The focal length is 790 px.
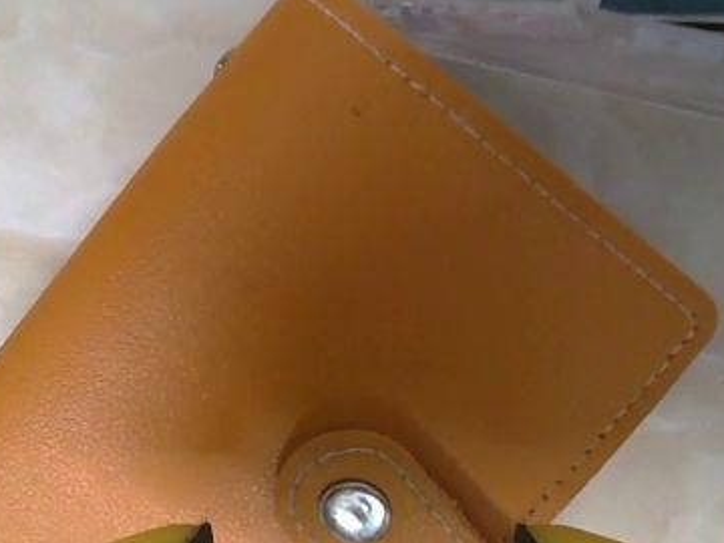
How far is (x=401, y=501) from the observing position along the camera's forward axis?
4.21 inches

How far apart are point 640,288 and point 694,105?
0.097 feet

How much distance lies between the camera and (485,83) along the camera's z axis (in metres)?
0.113

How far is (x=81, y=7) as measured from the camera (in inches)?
4.38

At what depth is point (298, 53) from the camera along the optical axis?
0.323 ft

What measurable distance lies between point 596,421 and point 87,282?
72 mm

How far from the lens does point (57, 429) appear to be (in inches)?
4.32

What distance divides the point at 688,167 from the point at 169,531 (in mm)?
86

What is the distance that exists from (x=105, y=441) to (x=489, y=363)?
54 millimetres

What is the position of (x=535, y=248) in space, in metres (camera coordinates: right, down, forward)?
(0.023, -0.003, 0.103)

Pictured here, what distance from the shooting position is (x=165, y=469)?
0.110 meters

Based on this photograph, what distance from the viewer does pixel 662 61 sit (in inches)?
4.40

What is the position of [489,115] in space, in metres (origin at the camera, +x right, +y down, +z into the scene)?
(0.016, -0.020, 0.100)

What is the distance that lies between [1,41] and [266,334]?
5.7 cm

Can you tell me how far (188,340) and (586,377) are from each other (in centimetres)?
5.4

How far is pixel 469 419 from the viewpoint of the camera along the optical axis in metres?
0.108

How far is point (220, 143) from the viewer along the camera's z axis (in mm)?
101

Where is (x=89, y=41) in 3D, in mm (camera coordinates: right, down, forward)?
(-39, -33, 112)
